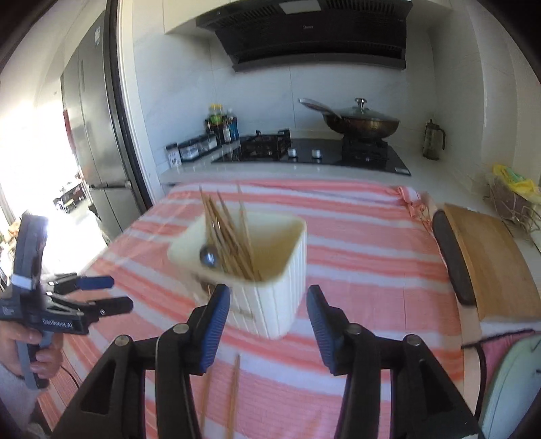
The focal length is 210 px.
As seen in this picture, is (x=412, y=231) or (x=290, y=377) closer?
(x=290, y=377)

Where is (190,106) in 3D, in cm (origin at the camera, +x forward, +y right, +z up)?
(90.3, -40.8, 67.9)

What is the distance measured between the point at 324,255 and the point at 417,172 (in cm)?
53.0

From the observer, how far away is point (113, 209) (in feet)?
3.648

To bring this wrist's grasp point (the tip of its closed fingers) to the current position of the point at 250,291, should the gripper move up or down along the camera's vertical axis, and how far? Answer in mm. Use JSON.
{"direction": "down", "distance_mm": 22}

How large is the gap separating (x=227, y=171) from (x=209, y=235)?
44.0 centimetres

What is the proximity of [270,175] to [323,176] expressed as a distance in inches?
6.44

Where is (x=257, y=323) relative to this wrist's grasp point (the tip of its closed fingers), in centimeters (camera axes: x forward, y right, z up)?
(11.4, -1.3, -7.6)

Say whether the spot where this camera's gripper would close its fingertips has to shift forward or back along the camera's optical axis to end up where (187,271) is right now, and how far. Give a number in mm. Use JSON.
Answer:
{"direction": "forward", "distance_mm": 106}

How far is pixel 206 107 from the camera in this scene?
3.332 ft

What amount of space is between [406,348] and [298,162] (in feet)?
2.249

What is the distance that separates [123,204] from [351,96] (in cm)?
139.1

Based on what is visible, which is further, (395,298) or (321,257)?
(321,257)

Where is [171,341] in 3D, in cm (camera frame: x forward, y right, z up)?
(6.8, -3.8, -4.3)

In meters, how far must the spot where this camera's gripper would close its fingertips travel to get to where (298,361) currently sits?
0.172

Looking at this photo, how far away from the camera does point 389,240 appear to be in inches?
15.45

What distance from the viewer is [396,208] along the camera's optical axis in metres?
0.478

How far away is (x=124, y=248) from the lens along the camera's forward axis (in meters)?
0.480

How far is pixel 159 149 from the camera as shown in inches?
31.59

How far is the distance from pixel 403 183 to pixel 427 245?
22.6cm

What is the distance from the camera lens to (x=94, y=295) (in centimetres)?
34.1

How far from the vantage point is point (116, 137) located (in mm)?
707

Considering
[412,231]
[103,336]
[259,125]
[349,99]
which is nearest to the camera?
[103,336]

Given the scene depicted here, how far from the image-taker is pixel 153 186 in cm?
82.1

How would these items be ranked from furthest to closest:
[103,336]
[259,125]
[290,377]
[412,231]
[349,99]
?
[259,125], [349,99], [412,231], [103,336], [290,377]

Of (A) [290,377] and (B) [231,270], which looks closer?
(A) [290,377]

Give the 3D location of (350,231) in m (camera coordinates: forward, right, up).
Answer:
(0.435, 0.186, 0.004)
